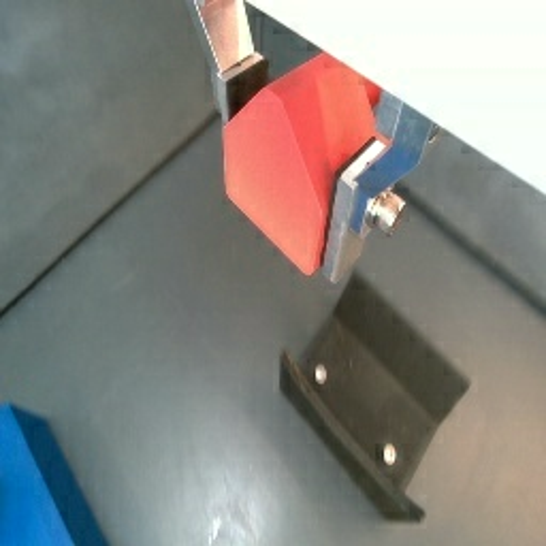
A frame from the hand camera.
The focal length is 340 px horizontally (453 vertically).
Out of point <167, 438> and point <476, 254>, the one further from the camera is point <476, 254>.
The estimated depth of point <468, 103> from the camera is 64 mm.
Point <370, 193> is at a depth of 106 mm.
Point <389, 442> appears at a camera distance of 286 mm.
